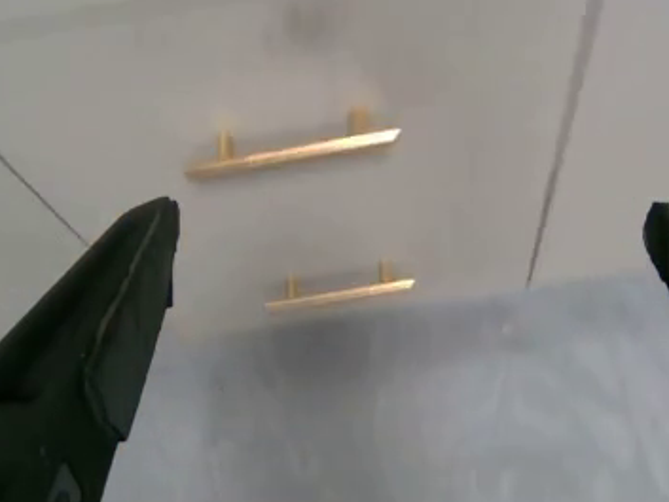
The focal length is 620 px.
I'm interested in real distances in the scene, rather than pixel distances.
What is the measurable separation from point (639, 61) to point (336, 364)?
0.550 m

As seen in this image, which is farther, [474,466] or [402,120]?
[474,466]

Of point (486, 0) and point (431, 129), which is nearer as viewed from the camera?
point (486, 0)

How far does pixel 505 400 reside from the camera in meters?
0.775

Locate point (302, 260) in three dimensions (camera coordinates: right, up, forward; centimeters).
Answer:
(-3.0, -0.9, 60.7)

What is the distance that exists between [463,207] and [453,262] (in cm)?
10.4

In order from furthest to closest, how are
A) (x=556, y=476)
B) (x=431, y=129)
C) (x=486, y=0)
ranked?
(x=556, y=476) → (x=431, y=129) → (x=486, y=0)

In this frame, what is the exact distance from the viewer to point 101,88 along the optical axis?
0.392 meters

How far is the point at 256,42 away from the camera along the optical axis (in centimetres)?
37.4

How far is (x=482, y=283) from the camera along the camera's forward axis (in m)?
0.694

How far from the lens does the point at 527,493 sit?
735 millimetres

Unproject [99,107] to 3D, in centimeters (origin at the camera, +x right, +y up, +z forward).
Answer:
(-15.1, 9.3, 40.7)

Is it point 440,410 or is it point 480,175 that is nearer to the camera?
point 480,175

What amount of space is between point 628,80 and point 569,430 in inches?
18.58

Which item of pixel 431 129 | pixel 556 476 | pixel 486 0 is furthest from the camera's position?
pixel 556 476

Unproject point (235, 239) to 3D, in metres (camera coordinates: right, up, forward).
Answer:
(-0.087, 0.010, 0.562)

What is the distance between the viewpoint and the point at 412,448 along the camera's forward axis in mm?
775

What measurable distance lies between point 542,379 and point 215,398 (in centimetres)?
43.5

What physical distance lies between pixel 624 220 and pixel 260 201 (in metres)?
0.367

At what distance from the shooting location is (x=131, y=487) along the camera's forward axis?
0.826 metres

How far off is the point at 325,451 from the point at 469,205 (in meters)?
0.403

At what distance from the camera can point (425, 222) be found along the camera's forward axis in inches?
22.48

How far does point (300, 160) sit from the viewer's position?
46.6 cm
